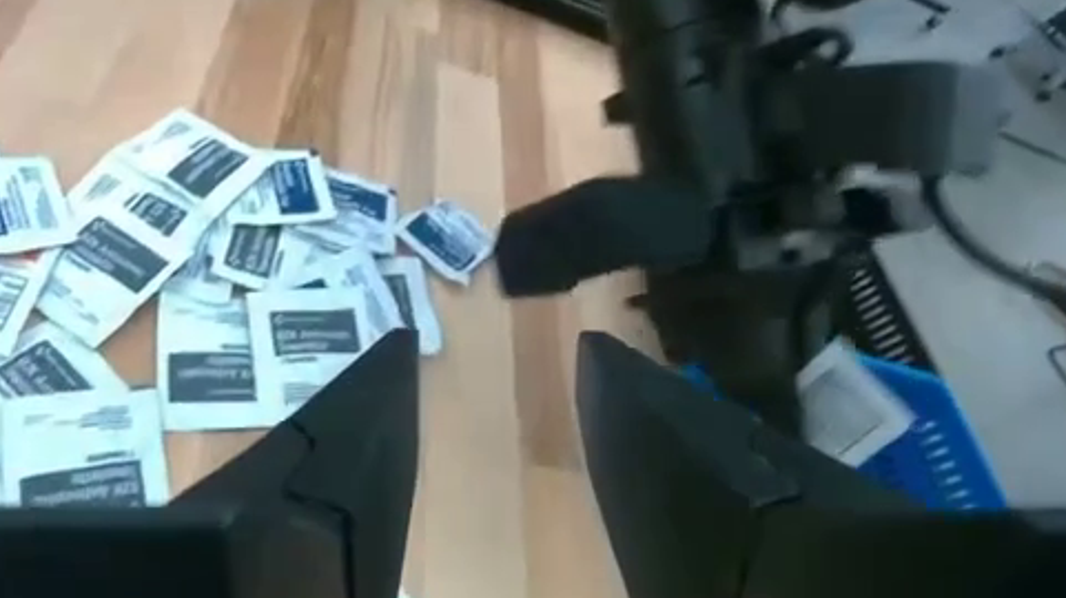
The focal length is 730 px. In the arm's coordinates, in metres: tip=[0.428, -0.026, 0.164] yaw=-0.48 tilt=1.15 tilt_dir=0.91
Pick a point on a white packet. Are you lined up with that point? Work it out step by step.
White packet: at (54, 366)
Going straight down, the gripper lands: below the picture
Gap right in the picture ≈ -0.085 m
Gap up in the picture ≈ 0.080 m
Picture right, in the arm's axes = (cos(yaw), sin(yaw)) = (cos(-0.48), sin(-0.48)) = (0.887, -0.462)
Picture up, in the arm's axes = (-sin(yaw), cos(yaw)) = (0.462, 0.887)
Move = gap right × picture right + gap up × picture up = -0.085 × (0.887, -0.462) + 0.080 × (0.462, 0.887) = (-0.038, 0.110) m
Goal = tip + move = (0.428, -0.026) + (-0.038, 0.110) = (0.390, 0.084) m
Length of the move = √((-0.038)² + 0.110²) = 0.116 m
Lined up (within 0.02 m)? 0.116 ≥ 0.02, so no
